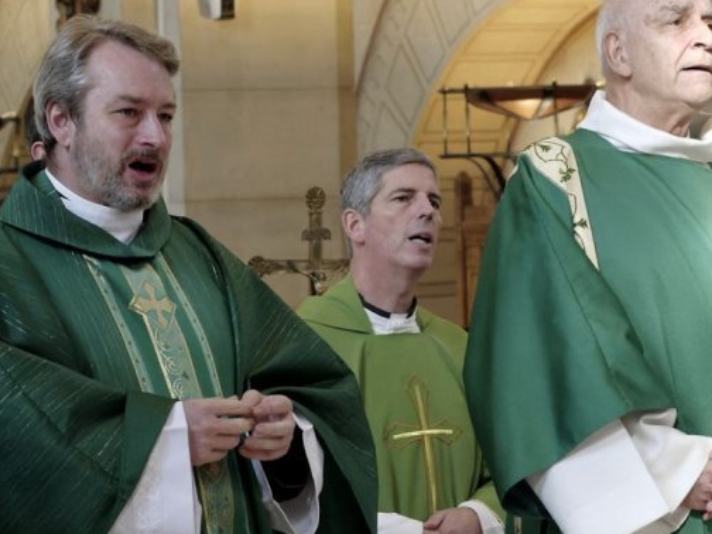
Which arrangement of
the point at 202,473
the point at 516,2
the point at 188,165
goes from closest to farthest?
the point at 202,473
the point at 188,165
the point at 516,2

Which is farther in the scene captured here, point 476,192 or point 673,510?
point 476,192

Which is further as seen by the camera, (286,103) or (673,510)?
(286,103)

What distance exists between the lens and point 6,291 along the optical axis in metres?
4.29

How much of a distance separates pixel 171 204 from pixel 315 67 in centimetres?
82

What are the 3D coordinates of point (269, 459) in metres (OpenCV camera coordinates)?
(-0.15, 0.34, 4.36)

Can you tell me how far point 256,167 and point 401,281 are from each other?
14.7ft

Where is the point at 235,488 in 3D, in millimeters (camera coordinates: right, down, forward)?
(-214, 391, 4373)

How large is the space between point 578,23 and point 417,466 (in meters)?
10.3

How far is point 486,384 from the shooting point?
482 cm

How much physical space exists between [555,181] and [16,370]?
1.28 metres

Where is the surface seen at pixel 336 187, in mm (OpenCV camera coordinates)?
(-80, -332, 10315)

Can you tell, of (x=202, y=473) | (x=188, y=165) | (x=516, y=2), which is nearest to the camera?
(x=202, y=473)

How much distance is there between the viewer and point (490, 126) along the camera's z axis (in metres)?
16.0

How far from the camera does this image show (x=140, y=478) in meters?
4.13

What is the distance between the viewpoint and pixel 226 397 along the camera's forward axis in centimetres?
431

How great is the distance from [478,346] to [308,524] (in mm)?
582

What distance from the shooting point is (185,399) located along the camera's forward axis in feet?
14.0

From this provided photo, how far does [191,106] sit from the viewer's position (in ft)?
33.0

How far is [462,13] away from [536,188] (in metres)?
10.6

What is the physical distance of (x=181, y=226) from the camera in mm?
4688

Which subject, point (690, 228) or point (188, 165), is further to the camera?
point (188, 165)

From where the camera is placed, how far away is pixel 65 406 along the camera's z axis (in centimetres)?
416
